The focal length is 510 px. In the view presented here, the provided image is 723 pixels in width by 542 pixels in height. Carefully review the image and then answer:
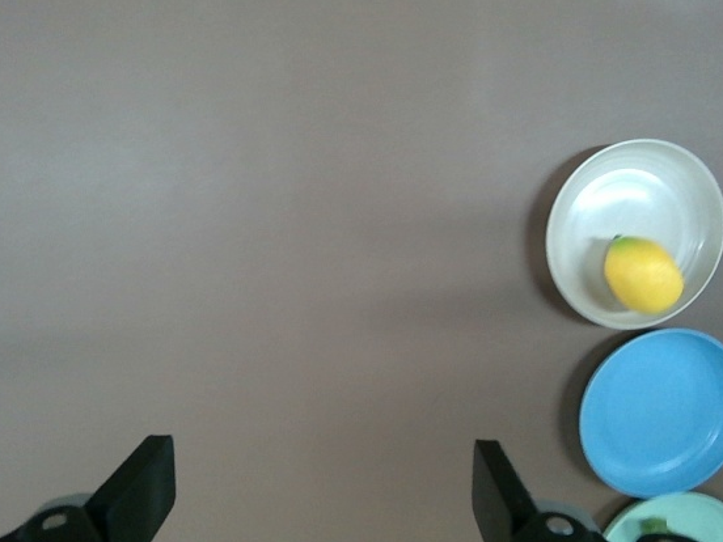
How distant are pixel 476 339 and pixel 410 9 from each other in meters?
0.35

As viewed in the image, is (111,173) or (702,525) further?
(702,525)

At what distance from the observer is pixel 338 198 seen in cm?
51.9

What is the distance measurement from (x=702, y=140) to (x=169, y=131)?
22.01 inches

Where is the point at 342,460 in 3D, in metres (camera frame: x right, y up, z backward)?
(-0.021, -0.210, -0.561)

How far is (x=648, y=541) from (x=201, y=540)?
0.57 meters

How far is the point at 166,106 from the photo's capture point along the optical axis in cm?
49.0

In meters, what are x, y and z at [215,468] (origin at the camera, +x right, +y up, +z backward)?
(-0.159, -0.214, -0.548)

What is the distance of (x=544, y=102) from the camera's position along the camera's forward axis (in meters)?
0.53

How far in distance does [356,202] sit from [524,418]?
0.31 metres

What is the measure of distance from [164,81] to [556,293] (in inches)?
18.10

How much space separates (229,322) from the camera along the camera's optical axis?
1.726ft

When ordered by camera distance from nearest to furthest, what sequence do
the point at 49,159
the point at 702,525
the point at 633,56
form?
the point at 49,159, the point at 633,56, the point at 702,525

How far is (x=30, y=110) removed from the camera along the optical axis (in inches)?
18.85

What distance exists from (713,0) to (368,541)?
69.1 centimetres

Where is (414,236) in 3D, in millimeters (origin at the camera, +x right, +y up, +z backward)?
(55, 36, -532)

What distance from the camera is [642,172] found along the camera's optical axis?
1.757 ft

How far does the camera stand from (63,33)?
0.47m

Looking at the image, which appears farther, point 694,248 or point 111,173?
point 694,248

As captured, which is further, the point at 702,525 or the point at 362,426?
the point at 702,525

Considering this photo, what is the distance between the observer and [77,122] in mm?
484

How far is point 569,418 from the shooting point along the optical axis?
58.1 centimetres

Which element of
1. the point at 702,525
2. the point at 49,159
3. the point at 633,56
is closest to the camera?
the point at 49,159
